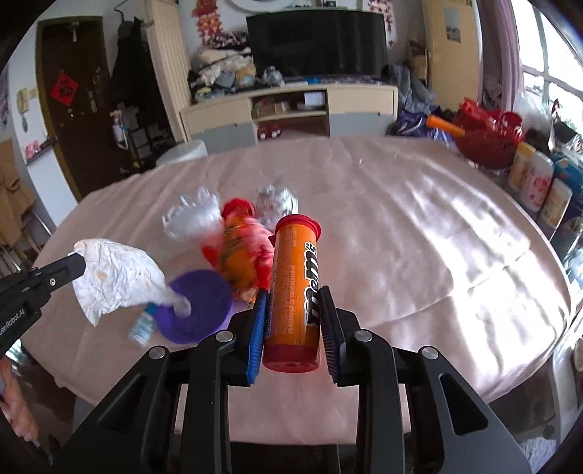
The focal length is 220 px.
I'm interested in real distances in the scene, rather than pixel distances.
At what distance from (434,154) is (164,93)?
154.1 cm

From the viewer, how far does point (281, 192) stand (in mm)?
197

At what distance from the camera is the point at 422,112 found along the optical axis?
1195 millimetres

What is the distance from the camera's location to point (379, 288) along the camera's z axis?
17.7 centimetres

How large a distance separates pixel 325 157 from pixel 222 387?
1.296ft

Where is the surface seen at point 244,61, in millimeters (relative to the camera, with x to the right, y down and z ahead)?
(-342, -1300, 1229)

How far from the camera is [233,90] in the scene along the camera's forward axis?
4.418 ft

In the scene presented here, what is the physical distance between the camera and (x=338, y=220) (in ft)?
0.828

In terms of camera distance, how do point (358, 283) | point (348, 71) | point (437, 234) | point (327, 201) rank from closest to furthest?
point (358, 283)
point (437, 234)
point (327, 201)
point (348, 71)

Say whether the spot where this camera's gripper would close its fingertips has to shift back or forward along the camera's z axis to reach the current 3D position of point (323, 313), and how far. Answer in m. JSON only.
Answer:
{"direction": "back", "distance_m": 0.033}

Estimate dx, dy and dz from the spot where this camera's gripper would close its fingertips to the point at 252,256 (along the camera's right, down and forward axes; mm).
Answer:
(-31, -23, 41)

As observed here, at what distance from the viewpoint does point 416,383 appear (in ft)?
0.193

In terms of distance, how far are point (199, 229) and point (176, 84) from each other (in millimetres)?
1596

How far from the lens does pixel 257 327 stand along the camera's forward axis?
3.39 inches

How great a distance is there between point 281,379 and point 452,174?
1.302 ft

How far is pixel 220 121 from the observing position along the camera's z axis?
1.301m

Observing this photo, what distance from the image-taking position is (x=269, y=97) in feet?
4.282

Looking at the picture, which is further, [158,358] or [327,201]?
[327,201]

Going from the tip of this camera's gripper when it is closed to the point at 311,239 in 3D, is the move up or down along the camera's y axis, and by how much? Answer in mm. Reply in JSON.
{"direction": "up", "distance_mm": 37}

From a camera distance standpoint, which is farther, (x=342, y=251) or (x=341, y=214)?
(x=341, y=214)

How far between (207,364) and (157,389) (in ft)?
0.065

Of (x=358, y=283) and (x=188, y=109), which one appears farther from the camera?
(x=188, y=109)

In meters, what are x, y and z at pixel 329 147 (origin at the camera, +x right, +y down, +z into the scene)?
(0.079, -0.188, 0.428)

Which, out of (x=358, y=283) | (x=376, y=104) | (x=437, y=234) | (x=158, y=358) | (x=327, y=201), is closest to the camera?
(x=158, y=358)

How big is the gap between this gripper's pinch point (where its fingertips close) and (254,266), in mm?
52

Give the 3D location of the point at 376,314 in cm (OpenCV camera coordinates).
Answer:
(6.7, 5.9, 16.1)

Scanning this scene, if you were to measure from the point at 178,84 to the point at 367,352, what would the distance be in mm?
1777
